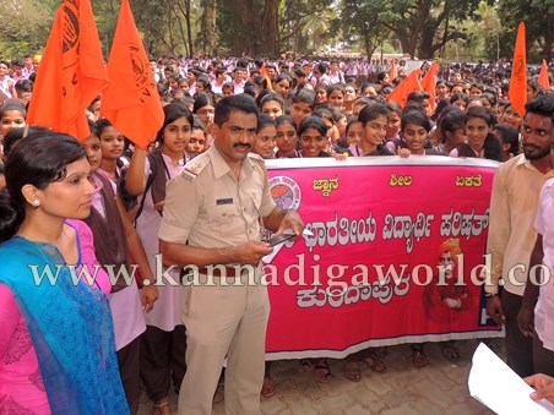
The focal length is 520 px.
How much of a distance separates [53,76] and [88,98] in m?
0.20

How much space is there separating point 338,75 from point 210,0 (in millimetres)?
25925

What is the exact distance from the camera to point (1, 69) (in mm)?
12047

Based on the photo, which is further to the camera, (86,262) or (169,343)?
(169,343)

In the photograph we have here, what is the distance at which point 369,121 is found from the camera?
168 inches

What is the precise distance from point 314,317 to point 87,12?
7.68 ft

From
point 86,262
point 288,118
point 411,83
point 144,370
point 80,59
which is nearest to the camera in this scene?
point 86,262

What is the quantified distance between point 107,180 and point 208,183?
26.2 inches

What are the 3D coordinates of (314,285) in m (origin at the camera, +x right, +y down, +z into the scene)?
(0.26, 0.54, 3.56)

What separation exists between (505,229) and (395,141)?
2.12 meters

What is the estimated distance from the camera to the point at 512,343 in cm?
312

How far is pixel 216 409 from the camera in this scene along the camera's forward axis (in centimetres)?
351

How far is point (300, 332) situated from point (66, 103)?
204cm

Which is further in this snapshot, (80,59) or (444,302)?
(444,302)

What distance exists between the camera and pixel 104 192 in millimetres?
2830

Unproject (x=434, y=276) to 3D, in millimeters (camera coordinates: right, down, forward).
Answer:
(1162, 506, 3793)

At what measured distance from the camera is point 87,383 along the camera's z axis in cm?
193

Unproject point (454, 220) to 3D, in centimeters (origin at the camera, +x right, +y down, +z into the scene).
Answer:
(130, 10, 376)

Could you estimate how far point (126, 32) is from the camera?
10.5ft

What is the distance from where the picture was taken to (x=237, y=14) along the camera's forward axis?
37.0m

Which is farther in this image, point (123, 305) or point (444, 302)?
point (444, 302)

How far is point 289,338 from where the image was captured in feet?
11.8

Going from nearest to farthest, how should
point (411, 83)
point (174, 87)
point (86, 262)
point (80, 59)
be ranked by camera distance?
point (86, 262)
point (80, 59)
point (411, 83)
point (174, 87)
